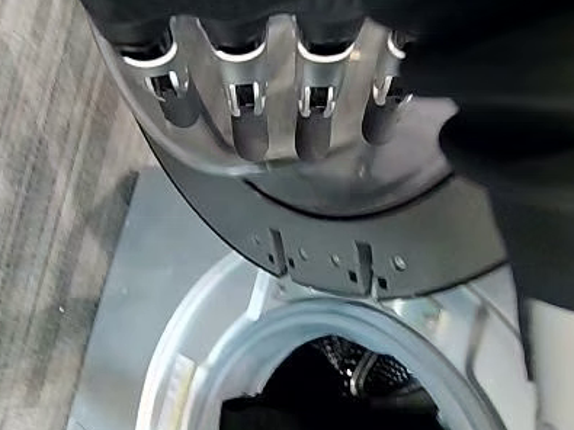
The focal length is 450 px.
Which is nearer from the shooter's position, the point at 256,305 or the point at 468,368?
the point at 468,368

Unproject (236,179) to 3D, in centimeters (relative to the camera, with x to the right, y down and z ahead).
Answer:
(-4.6, -3.1, 41.5)

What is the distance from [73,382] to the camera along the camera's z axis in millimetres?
643

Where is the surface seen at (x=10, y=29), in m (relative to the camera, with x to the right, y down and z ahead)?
(-0.321, -0.214, 0.555)

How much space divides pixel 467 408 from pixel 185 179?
13.39 inches

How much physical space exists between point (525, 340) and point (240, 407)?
0.451m

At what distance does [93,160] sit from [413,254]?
0.485 meters

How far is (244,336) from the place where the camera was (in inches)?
18.93

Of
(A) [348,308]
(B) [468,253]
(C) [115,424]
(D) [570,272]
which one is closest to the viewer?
(D) [570,272]

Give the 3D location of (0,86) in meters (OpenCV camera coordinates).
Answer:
(-0.336, -0.149, 0.554)

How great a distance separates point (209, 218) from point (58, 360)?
0.350 metres

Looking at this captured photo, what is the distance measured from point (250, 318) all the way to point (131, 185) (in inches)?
12.37

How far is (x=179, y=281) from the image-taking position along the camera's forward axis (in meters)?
0.533

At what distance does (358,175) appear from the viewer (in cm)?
33.0

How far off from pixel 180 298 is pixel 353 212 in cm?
27.0

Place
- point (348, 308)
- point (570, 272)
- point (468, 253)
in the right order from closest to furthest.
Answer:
point (570, 272)
point (468, 253)
point (348, 308)

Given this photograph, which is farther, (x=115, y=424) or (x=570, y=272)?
(x=115, y=424)

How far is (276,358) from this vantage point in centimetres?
48.9

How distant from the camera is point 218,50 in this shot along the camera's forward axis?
12.6 centimetres

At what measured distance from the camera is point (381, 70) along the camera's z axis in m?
0.137

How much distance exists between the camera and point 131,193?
2.212 ft

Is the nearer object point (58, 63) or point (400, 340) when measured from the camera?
point (400, 340)

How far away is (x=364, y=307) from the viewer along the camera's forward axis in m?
0.390
